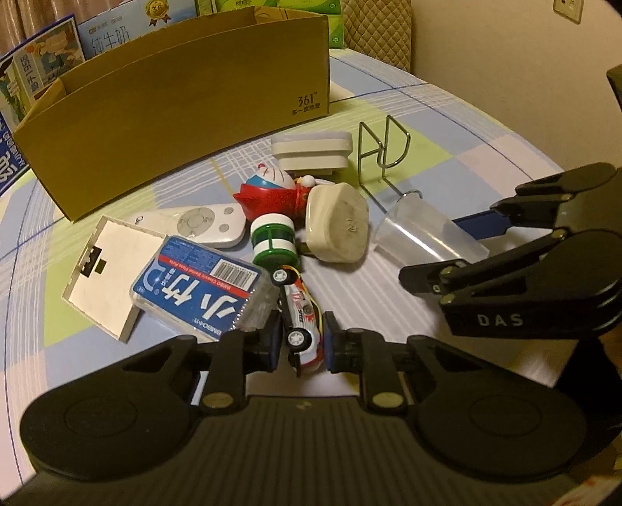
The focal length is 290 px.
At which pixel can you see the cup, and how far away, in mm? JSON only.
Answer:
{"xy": [424, 241], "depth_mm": 166}

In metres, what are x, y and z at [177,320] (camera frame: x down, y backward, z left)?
(0.041, -0.151, 0.073)

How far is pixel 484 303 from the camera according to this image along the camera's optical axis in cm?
9.2

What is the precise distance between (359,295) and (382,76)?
0.41 m

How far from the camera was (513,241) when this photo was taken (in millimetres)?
207

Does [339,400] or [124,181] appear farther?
[124,181]

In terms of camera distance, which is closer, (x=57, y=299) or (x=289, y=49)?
(x=57, y=299)

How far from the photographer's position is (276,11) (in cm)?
29.4

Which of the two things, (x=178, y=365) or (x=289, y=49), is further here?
(x=289, y=49)

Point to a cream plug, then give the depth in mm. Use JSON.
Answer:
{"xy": [338, 222], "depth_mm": 180}

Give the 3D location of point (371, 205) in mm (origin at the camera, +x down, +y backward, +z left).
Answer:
(-36, -235, -54)

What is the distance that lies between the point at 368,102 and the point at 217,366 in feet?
1.24

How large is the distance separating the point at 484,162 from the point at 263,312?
0.927 feet

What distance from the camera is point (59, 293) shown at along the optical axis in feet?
0.64

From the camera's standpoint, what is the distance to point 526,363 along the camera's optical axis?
0.478ft

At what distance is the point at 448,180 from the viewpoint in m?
0.25

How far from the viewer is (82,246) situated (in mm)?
227

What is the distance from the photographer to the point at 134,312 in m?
0.18

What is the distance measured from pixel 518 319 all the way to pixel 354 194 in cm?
13.4

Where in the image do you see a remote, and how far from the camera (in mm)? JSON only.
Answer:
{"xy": [194, 224], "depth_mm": 215}

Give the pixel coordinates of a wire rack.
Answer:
(383,152)

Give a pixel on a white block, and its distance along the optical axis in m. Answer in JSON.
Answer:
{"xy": [311, 152], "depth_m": 0.210}

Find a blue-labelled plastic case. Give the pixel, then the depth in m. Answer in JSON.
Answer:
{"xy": [198, 288], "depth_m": 0.159}
